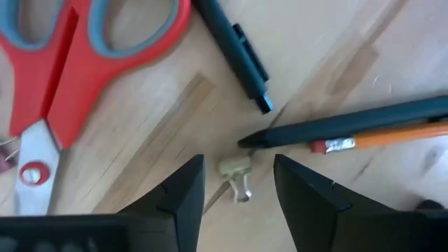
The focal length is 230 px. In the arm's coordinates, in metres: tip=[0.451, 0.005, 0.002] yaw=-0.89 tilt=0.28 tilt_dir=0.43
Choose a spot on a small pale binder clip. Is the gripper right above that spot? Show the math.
Small pale binder clip: at (236, 172)
Spot straight below the gripper: (244, 163)
Error right in the image ≈ -0.004 m
Error up in the image ≈ -0.005 m
Image right, in the arm's axes = (cos(yaw), sin(yaw)) = (cos(-0.89), sin(-0.89)) = (0.629, -0.777)
Image up, in the arm's axes = (-sin(yaw), cos(yaw)) = (0.777, 0.629)
Move = error right * image right + error up * image up = -0.004 * (0.629, -0.777) + (-0.005) * (0.777, 0.629) = (-0.006, 0.000) m
New position = tip + move = (0.451, 0.005) + (-0.006, 0.000) = (0.445, 0.005) m
Distance to move = sqrt((-0.006)^2 + 0.000^2) = 0.006 m
Lined up (within 0.02 m)? 0.006 < 0.02, so yes
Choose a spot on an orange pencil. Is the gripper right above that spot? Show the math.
Orange pencil: at (392, 137)
Spot straight below the gripper: (244, 163)
Error right in the image ≈ 0.073 m
Error up in the image ≈ 0.013 m
Image right, in the arm's axes = (cos(yaw), sin(yaw)) = (cos(-0.89), sin(-0.89)) = (0.629, -0.777)
Image up, in the arm's axes = (-sin(yaw), cos(yaw)) = (0.777, 0.629)
Move = error right * image right + error up * image up = 0.073 * (0.629, -0.777) + 0.013 * (0.777, 0.629) = (0.056, -0.049) m
New position = tip + move = (0.451, 0.005) + (0.056, -0.049) = (0.507, -0.044) m
Distance to move = sqrt(0.056^2 + (-0.049)^2) = 0.074 m
Lined up (within 0.02 m)? 0.074 >= 0.02, so no
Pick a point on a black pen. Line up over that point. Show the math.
Black pen: at (350, 124)
Spot straight below the gripper: (244, 163)
Error right in the image ≈ 0.051 m
Error up in the image ≈ 0.020 m
Image right, in the arm's axes = (cos(yaw), sin(yaw)) = (cos(-0.89), sin(-0.89)) = (0.629, -0.777)
Image up, in the arm's axes = (-sin(yaw), cos(yaw)) = (0.777, 0.629)
Move = error right * image right + error up * image up = 0.051 * (0.629, -0.777) + 0.020 * (0.777, 0.629) = (0.048, -0.027) m
New position = tip + move = (0.451, 0.005) + (0.048, -0.027) = (0.499, -0.022) m
Distance to move = sqrt(0.048^2 + (-0.027)^2) = 0.055 m
Already lined up (within 0.02 m)? 0.055 >= 0.02, so no
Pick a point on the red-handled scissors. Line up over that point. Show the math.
Red-handled scissors: at (77, 77)
Spot straight below the gripper: (244, 163)
Error right in the image ≈ -0.071 m
Error up in the image ≈ 0.039 m
Image right, in the arm's axes = (cos(yaw), sin(yaw)) = (cos(-0.89), sin(-0.89)) = (0.629, -0.777)
Image up, in the arm's axes = (-sin(yaw), cos(yaw)) = (0.777, 0.629)
Move = error right * image right + error up * image up = -0.071 * (0.629, -0.777) + 0.039 * (0.777, 0.629) = (-0.014, 0.080) m
New position = tip + move = (0.451, 0.005) + (-0.014, 0.080) = (0.437, 0.085) m
Distance to move = sqrt((-0.014)^2 + 0.080^2) = 0.081 m
Already lined up (within 0.02 m)? 0.081 >= 0.02, so no
